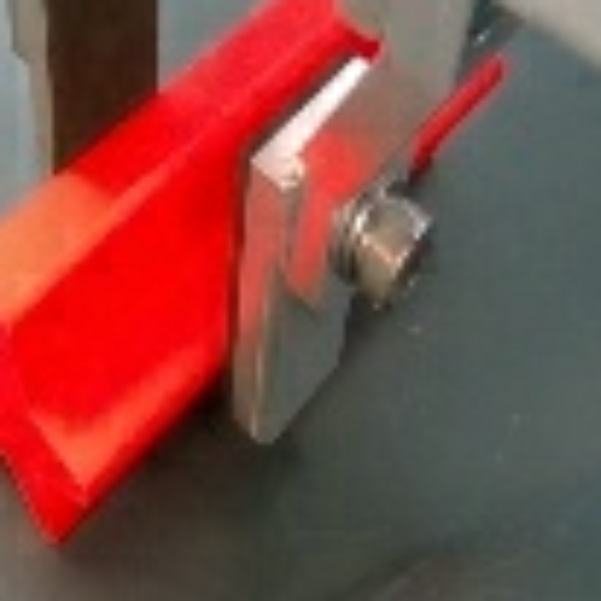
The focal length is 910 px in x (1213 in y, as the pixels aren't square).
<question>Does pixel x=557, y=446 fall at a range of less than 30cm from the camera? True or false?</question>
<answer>true</answer>
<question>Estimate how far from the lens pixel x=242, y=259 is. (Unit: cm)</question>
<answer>about 13.4cm</answer>
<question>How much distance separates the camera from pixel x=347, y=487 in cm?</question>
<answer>about 15.1cm</answer>
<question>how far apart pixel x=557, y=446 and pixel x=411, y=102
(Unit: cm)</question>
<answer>about 6.4cm</answer>
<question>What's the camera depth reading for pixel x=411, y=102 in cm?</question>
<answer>about 12.2cm</answer>
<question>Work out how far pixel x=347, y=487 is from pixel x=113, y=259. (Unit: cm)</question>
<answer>about 4.8cm</answer>
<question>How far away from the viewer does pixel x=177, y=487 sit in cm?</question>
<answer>about 14.4cm</answer>
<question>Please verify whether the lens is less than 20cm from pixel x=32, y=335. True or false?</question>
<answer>true</answer>
